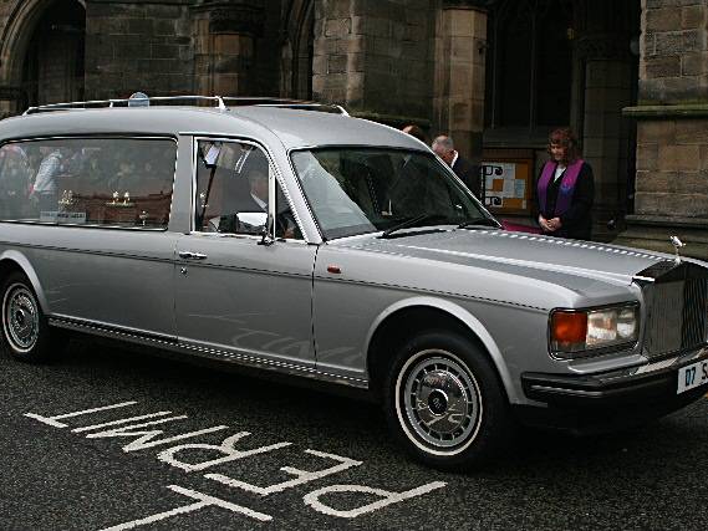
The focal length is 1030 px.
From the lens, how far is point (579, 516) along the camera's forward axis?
450 centimetres

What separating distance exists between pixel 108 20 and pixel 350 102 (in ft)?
25.0

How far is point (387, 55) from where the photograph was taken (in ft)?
45.6

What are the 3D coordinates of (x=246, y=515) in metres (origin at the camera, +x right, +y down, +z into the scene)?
(-0.46, 1.07, 4.43)

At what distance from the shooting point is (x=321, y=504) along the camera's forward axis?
4584 millimetres

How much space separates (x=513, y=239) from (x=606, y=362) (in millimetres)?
1310

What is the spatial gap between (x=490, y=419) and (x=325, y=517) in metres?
0.97

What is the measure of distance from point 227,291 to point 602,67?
12.9m

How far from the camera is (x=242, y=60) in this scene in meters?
18.7

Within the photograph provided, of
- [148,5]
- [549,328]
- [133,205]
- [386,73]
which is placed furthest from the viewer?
[148,5]

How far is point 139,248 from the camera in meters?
6.61

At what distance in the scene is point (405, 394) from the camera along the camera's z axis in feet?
17.2

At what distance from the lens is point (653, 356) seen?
4949 mm

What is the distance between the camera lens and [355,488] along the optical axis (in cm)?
484

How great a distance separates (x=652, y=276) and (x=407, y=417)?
4.58 ft

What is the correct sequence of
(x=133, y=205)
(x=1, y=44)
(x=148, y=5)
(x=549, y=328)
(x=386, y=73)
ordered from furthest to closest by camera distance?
(x=1, y=44)
(x=148, y=5)
(x=386, y=73)
(x=133, y=205)
(x=549, y=328)

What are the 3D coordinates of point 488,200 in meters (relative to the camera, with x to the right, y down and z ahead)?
(2.39, -1.15, 18.36)

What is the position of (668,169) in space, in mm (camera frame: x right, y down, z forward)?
(3090, -940, 10099)

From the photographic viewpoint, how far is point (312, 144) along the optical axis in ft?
20.0

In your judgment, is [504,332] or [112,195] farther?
[112,195]

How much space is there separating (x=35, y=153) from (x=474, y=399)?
4.40m

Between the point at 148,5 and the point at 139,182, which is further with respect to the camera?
the point at 148,5

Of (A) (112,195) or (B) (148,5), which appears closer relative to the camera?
(A) (112,195)
